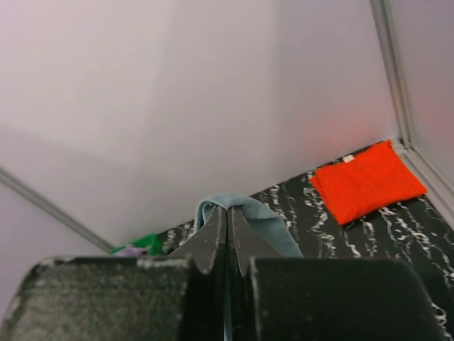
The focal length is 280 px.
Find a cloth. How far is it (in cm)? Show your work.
Location: (355, 187)
Opposite edges: (324, 201), (405, 166)
Size in pixels = √((405 − 324)² + (201 − 166)²) = 88 px
Physical size ≈ 23.0 cm
Depth = focal length × physical size ÷ size in pixels = 280 × 23.0 ÷ 88 = 73.2 cm
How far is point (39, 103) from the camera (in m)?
0.763
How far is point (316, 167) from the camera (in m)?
0.938
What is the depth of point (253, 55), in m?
0.695
